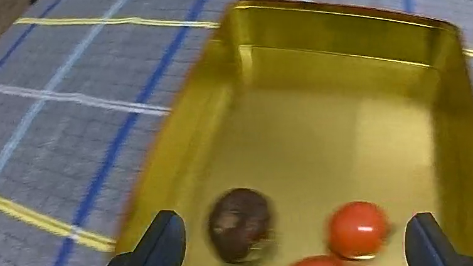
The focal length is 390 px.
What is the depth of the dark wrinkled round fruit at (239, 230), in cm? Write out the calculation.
True size ≈ 3.9 cm
Edge pixels: (239, 188), (239, 262)
Apparent size = 262 - 188 = 74 px
Distance = focal length × true size / apparent size = 390 × 3.9 / 74 = 20.6 cm
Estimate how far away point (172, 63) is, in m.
0.314
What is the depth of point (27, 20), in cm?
38.1
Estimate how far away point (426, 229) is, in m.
0.102
